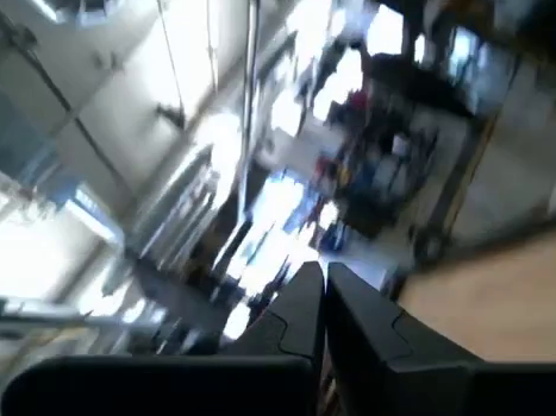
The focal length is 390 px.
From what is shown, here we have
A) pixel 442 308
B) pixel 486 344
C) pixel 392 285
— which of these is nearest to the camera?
pixel 486 344

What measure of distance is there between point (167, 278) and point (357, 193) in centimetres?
317.2

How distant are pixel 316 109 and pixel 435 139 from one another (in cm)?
122.8

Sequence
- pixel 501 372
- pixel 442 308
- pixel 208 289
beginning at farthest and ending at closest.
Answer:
pixel 208 289, pixel 442 308, pixel 501 372

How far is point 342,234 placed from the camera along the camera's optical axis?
13.828 ft

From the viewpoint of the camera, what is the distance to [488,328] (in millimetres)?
460

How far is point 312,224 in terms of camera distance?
4.251 metres

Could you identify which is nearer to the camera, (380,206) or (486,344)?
(486,344)

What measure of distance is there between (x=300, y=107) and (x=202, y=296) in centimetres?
326.1

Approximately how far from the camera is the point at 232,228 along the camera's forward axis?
4.418m

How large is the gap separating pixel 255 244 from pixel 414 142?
2008mm

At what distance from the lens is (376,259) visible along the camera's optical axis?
13.615 ft

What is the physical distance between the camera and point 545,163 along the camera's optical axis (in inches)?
90.11

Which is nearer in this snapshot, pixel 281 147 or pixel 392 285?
pixel 392 285

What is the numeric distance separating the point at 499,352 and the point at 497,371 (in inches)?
18.33

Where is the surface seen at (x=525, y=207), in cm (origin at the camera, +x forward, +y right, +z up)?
(222.4, 144.5, 0.3)

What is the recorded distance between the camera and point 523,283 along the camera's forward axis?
0.445 meters

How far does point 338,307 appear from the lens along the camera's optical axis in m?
0.083

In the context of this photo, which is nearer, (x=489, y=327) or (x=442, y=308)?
(x=489, y=327)

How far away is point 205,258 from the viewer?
4474mm

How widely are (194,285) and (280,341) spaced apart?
1.148 metres

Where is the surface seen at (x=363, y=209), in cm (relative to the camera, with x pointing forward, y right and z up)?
(412.8, 91.4, -1.9)

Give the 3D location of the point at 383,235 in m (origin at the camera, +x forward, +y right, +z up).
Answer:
(4.093, 1.121, -0.295)
